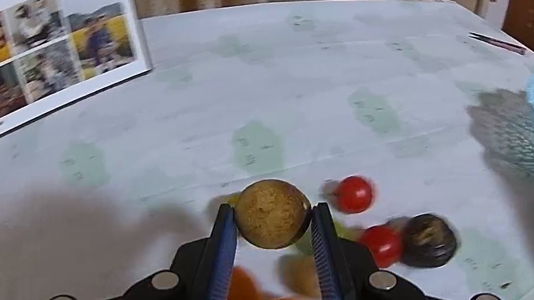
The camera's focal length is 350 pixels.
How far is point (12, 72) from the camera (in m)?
0.293
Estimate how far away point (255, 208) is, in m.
0.114
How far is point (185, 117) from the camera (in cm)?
32.5
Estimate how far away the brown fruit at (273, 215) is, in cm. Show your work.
True span ≈ 2.4 cm
Edge pixels: (264, 180), (282, 248)
Span in the image = √((282 - 264)² + (248 - 180)²) = 70 px
Depth = focal length · true span / span in the image = 350 · 2.4 / 70 = 12.0 cm
